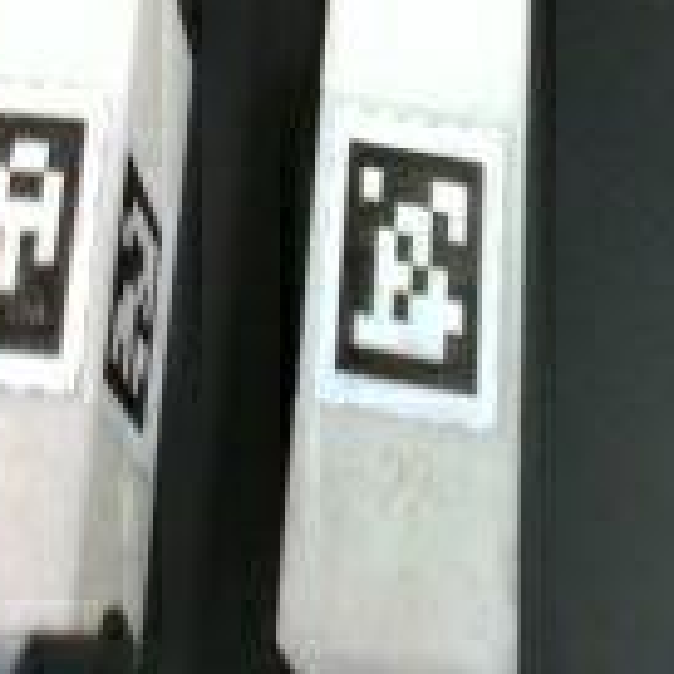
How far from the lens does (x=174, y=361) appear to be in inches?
5.48

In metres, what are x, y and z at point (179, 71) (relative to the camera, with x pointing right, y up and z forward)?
(-0.028, 0.027, 0.140)

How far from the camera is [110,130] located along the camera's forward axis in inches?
4.44

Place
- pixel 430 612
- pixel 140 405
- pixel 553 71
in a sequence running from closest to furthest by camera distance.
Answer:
pixel 430 612
pixel 140 405
pixel 553 71

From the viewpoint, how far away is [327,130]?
111 mm

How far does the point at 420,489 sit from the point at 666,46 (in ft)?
0.276

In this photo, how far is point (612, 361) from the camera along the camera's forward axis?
0.447 ft

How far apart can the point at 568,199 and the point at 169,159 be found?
0.072 meters

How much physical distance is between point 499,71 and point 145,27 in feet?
0.177

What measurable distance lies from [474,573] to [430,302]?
0.021 metres

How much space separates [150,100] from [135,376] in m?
0.025

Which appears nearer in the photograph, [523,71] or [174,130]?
[523,71]

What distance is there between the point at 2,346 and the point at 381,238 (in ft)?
0.165

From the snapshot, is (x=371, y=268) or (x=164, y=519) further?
(x=164, y=519)

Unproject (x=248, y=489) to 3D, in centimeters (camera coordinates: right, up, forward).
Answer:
(-1.5, -1.5, 13.5)

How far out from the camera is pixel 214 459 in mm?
136

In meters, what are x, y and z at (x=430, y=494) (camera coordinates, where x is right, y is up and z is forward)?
(0.012, -0.011, 0.099)

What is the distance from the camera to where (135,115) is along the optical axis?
0.117 meters

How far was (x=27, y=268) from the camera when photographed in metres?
0.108

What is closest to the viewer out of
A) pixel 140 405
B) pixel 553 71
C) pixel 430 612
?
pixel 430 612

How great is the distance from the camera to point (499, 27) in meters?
0.113

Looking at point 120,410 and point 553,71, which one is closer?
point 120,410

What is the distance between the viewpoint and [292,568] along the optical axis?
99mm
